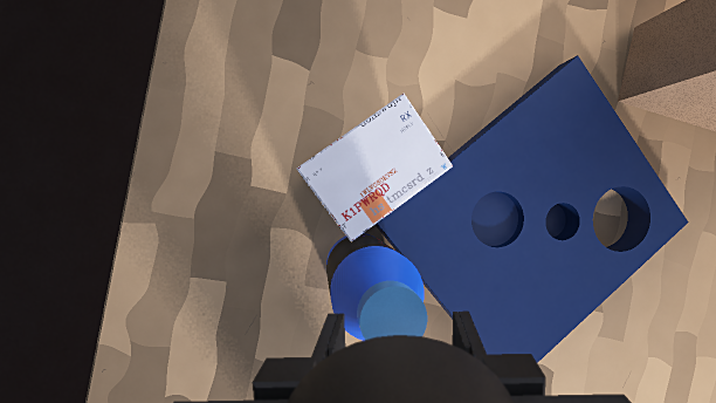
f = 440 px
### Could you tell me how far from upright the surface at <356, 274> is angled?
22 deg

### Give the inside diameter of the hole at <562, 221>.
0.030 meters

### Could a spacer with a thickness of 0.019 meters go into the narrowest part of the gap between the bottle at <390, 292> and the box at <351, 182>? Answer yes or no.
no

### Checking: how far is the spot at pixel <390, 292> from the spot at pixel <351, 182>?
0.059 meters

